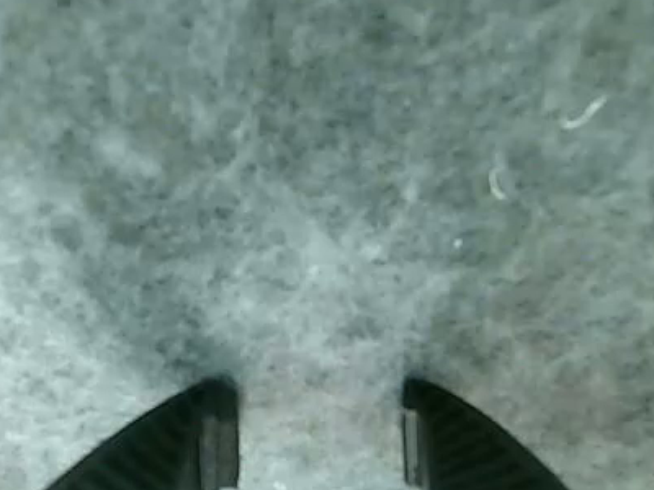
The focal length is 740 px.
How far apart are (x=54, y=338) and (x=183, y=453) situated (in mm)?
38

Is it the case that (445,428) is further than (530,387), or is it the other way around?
(530,387)

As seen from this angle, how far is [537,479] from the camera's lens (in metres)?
0.101

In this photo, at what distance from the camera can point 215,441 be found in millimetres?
117

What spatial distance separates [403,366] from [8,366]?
0.073 metres

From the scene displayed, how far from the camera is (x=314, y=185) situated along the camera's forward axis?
11.5cm

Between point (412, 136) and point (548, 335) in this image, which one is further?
point (548, 335)

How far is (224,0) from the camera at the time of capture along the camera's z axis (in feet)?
0.323

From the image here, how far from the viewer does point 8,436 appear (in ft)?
0.469

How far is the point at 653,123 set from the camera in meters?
0.112

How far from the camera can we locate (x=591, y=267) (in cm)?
12.7

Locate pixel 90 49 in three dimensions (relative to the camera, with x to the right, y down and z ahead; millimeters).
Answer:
(-33, -27, 101)

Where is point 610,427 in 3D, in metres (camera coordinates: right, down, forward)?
(0.055, 0.036, 0.147)

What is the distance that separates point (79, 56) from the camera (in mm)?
102

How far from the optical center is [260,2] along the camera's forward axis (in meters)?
0.099

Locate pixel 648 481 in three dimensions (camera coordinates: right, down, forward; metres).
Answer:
(0.066, 0.048, 0.154)

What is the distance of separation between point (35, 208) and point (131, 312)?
25 millimetres

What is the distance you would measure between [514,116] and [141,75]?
5.4cm

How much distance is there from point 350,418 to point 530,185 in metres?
0.058

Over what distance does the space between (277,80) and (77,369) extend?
0.067m
